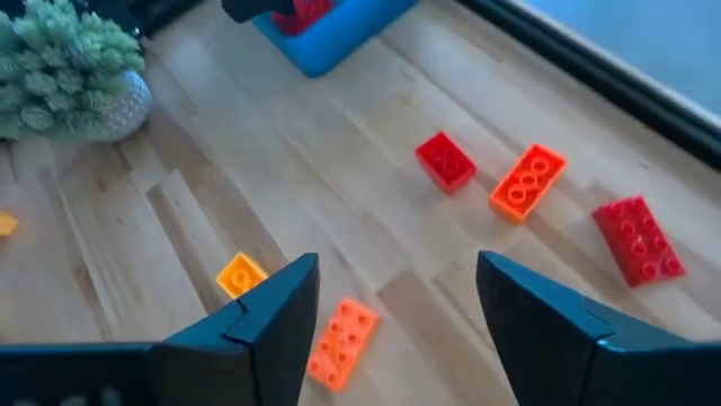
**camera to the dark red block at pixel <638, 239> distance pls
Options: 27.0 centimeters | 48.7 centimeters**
27.0 centimeters

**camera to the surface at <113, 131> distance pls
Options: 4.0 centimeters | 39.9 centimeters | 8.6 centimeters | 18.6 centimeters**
39.9 centimeters

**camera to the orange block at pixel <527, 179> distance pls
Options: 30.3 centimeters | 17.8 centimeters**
30.3 centimeters

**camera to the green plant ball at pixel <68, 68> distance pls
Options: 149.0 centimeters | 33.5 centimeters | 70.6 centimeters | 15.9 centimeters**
33.5 centimeters

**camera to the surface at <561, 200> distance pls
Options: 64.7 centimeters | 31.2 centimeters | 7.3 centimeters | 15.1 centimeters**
31.2 centimeters

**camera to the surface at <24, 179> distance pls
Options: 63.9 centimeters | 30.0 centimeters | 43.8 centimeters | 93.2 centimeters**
43.8 centimeters

